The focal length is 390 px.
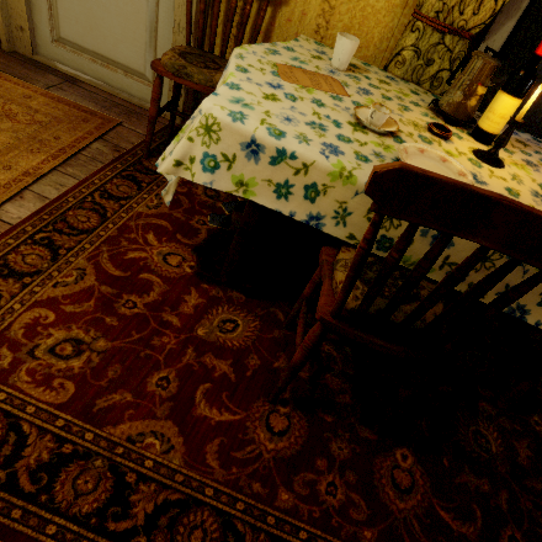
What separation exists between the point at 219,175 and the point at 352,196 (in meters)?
0.47

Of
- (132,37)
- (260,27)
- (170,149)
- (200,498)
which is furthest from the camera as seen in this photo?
(132,37)

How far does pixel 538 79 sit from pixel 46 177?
2.75 m

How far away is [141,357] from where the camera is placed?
1.58 m

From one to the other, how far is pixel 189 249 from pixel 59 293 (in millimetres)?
659

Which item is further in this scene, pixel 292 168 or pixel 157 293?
pixel 157 293

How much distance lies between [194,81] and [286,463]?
1.96 m

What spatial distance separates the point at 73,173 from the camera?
90.8 inches

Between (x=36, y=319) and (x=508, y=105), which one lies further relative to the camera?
(x=508, y=105)

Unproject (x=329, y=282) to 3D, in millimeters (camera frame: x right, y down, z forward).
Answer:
(202, 46, 1359)

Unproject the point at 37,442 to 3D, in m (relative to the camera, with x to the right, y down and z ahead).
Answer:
(-0.77, 0.57, 1.26)

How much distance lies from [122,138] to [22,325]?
158 cm

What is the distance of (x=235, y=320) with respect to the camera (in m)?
1.85

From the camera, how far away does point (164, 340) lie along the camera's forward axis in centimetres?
167

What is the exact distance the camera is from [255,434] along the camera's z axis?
1.47 meters

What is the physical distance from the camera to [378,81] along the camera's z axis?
82.3 inches

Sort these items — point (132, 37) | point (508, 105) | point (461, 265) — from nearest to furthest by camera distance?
point (461, 265)
point (508, 105)
point (132, 37)

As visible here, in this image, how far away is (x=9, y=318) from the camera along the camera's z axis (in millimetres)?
1550

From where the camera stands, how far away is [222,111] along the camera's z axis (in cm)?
137

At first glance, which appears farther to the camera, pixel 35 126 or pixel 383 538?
pixel 35 126

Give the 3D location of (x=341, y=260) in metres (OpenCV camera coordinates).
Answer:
(0.25, -0.03, 1.40)

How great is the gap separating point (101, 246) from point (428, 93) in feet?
6.21

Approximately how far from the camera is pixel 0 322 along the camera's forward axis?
153cm
